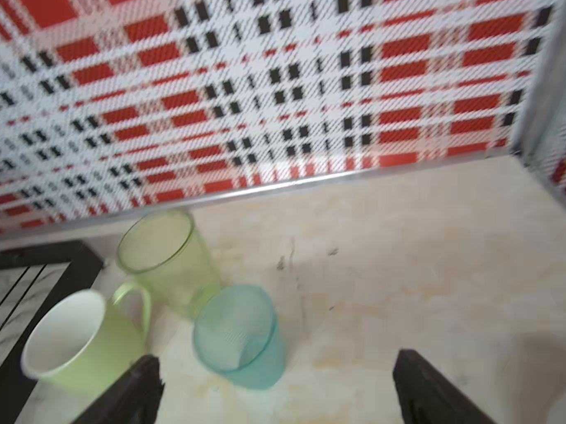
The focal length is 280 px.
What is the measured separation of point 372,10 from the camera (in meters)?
0.39

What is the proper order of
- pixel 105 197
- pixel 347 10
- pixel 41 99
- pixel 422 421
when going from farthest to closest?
pixel 105 197 > pixel 41 99 > pixel 347 10 > pixel 422 421

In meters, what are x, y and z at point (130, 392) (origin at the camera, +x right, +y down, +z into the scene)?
(-0.043, 0.048, 0.075)

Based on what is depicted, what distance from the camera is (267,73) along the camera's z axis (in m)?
0.45

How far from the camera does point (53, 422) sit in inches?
12.27

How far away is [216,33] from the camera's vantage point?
40.8 centimetres

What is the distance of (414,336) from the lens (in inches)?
12.00

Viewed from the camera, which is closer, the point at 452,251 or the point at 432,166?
the point at 452,251

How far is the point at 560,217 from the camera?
366 mm

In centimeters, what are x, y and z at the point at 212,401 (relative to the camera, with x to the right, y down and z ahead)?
(-7.9, 19.6, 30.0)

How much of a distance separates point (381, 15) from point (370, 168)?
0.774 feet

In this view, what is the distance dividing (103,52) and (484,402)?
2.052ft

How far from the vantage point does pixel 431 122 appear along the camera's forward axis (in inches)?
19.09

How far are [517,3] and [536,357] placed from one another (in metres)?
0.40

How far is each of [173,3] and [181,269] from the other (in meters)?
0.34

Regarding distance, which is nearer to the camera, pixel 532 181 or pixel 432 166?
pixel 532 181

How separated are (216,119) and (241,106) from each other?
2.05 inches

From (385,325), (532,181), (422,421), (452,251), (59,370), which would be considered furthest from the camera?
(532,181)

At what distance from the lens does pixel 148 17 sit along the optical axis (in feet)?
1.29

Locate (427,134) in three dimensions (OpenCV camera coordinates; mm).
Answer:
(253, -126, 497)

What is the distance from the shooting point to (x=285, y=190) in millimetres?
524

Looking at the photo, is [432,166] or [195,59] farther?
[432,166]

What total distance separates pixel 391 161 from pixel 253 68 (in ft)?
0.97
